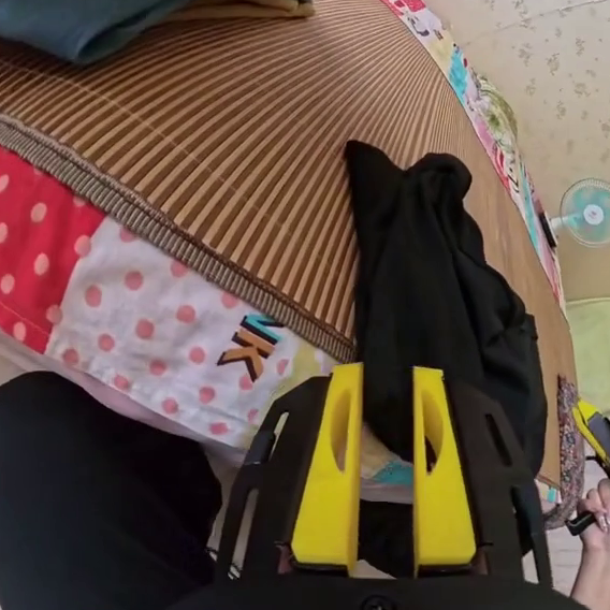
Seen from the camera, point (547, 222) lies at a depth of 134.8 cm.
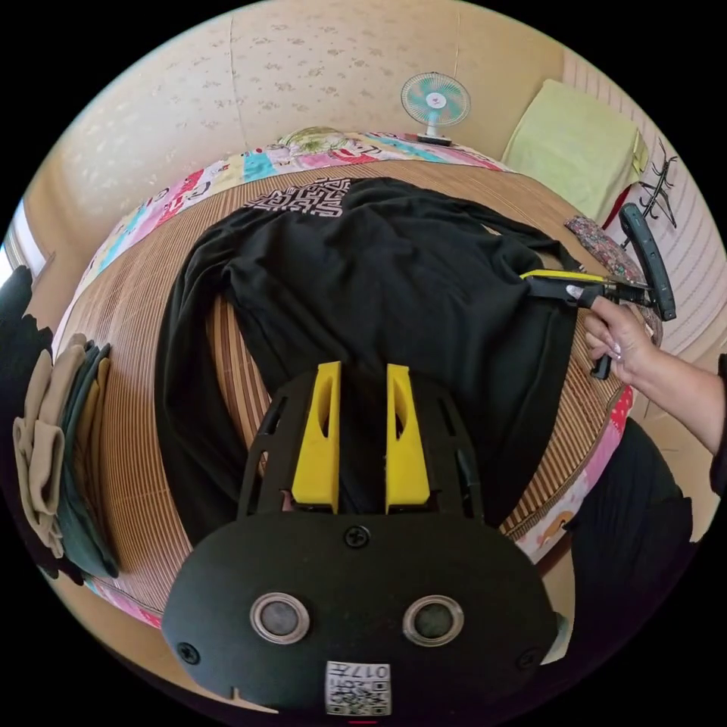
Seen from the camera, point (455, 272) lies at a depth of 24.3 cm.
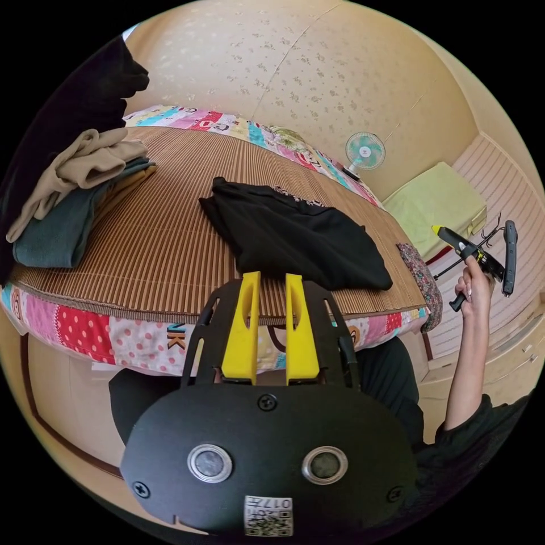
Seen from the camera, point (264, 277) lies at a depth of 28.1 cm.
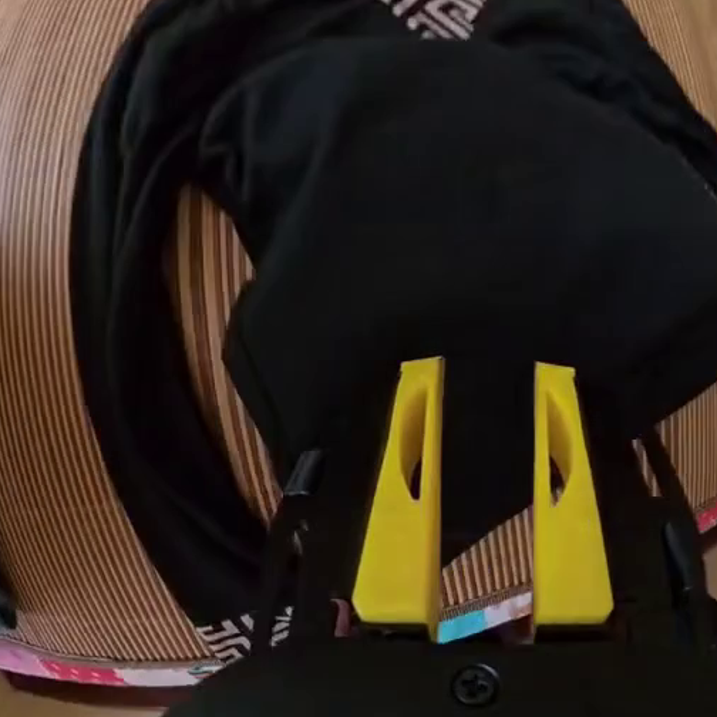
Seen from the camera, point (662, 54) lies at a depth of 30.8 cm.
